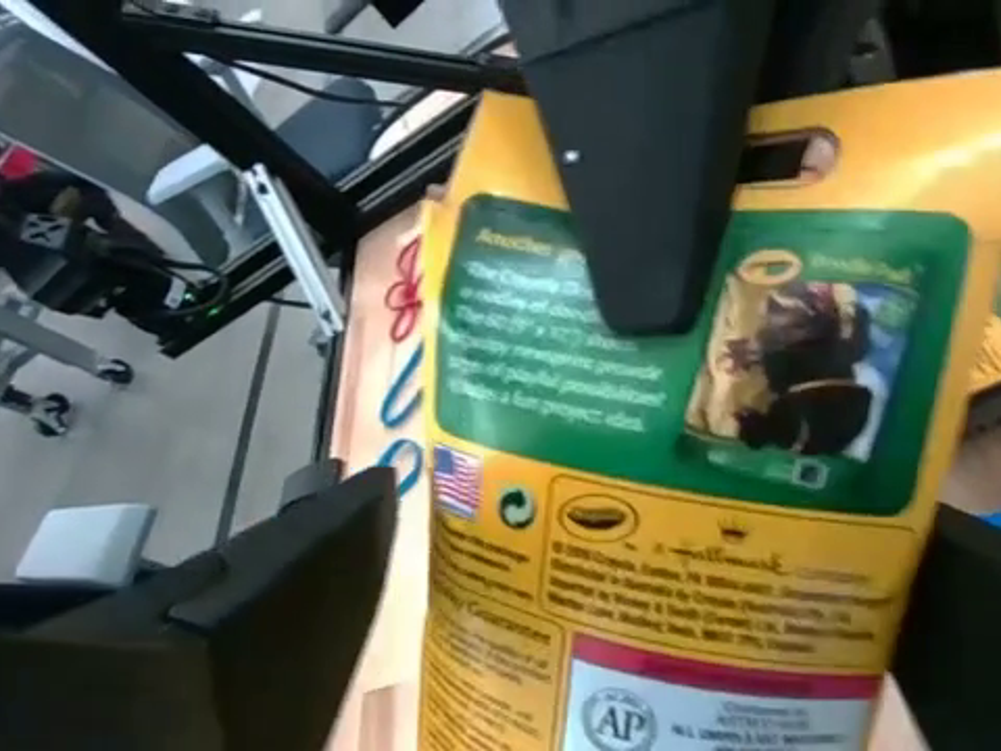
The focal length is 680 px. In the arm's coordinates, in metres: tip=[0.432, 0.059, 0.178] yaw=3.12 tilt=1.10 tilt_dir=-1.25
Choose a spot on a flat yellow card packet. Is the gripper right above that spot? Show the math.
Flat yellow card packet: pixel (695, 418)
Spot straight below the gripper: (616, 492)
Gap right in the image ~ 0.025 m
Gap up in the image ~ -0.008 m (measured parallel to the ground, though from here the point appears above the landing spot)
Image right, in the arm's axes = (cos(yaw), sin(yaw)) = (cos(3.12), sin(3.12)) = (-1.000, 0.022)
Image up, in the arm's axes = (-sin(yaw), cos(yaw)) = (-0.022, -1.000)
Move = gap right * image right + gap up * image up = 0.025 * (-1.000, 0.022) + (-0.008) * (-0.022, -1.000) = (-0.025, 0.009) m
New position = tip + move = (0.432, 0.059) + (-0.025, 0.009) = (0.407, 0.068) m
Distance to move = sqrt((-0.025)**2 + 0.009**2) = 0.027 m
Lined up (within 0.02 m)? 0.027 >= 0.02, so no
